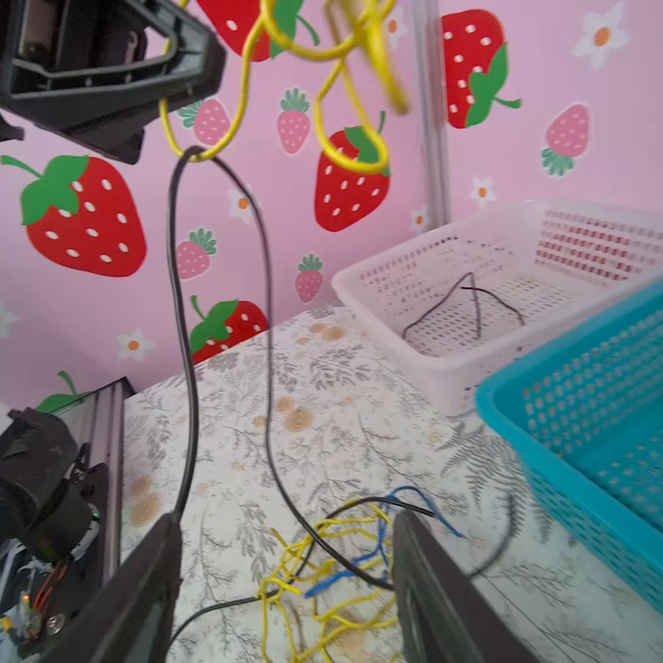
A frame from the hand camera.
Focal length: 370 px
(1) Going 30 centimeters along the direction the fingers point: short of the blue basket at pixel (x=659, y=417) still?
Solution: No
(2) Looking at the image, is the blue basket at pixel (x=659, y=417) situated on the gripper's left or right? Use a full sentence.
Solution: Aligning the TCP with the blue basket at pixel (x=659, y=417) requires a shift to the right.
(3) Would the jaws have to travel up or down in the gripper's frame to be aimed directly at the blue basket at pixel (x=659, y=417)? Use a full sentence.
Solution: For pointing at the blue basket at pixel (x=659, y=417), the required vertical shift in the end effector's frame is down.
